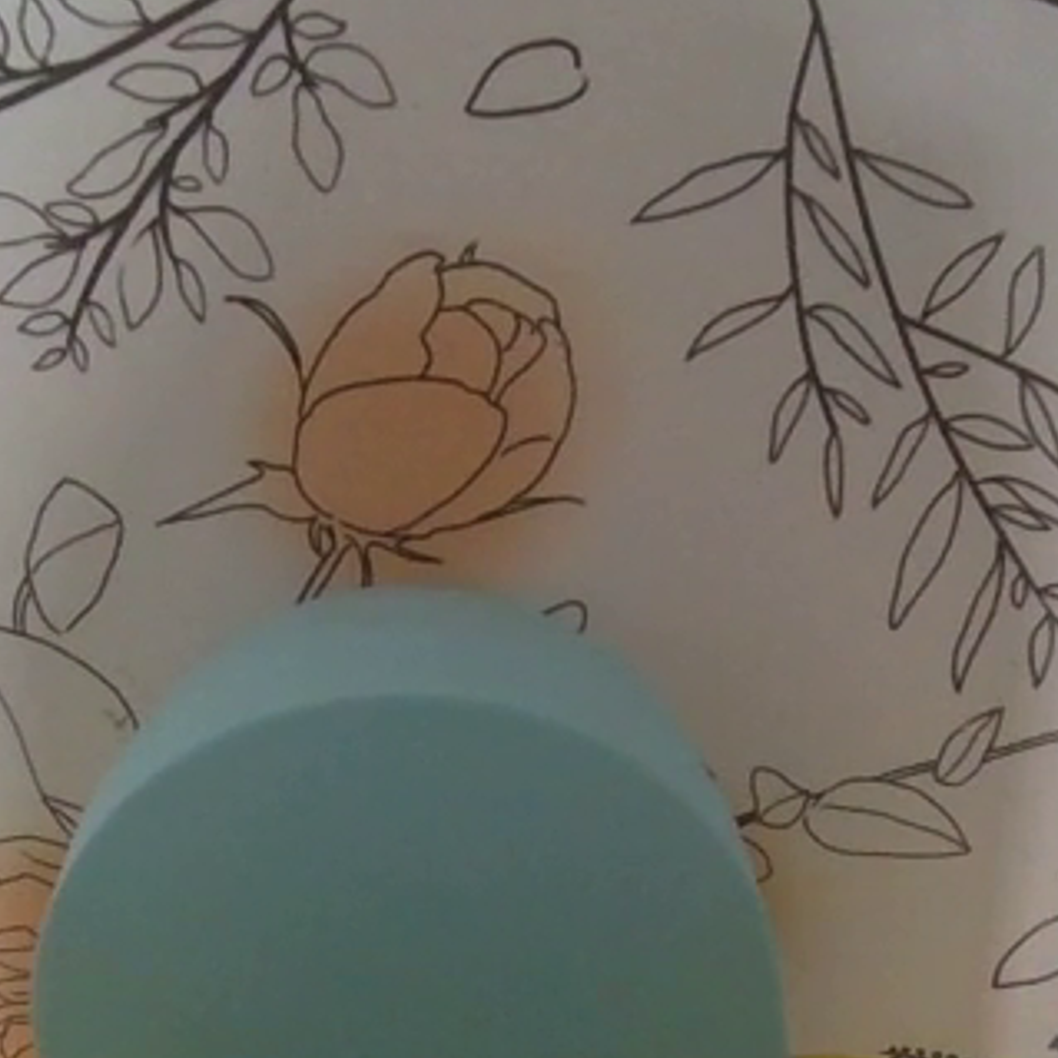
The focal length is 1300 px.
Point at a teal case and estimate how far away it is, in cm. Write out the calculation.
Position in the image: (412, 993)
Opposite edges: (38, 1008), (781, 1008)
Size in the image = 781 - 38 = 743 px
Actual size ≈ 4.1 cm
Distance from the camera = focal length · actual size / size in the image = 1300 · 4.1 / 743 = 7.2 cm
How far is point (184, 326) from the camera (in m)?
0.078
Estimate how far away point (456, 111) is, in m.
0.074
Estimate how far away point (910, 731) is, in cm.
8.8
